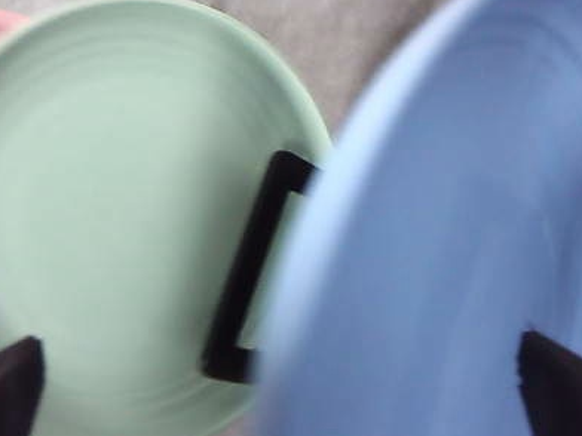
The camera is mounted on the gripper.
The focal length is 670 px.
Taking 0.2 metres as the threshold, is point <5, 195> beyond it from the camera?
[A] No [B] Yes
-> [B] Yes
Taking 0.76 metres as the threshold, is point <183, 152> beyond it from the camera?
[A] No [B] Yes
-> [A] No
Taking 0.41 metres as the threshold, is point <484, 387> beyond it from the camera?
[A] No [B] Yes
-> [A] No
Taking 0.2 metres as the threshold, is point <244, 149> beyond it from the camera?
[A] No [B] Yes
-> [B] Yes
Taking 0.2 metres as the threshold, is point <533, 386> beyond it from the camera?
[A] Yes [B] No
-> [B] No
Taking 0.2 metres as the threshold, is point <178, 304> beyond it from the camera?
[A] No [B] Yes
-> [B] Yes
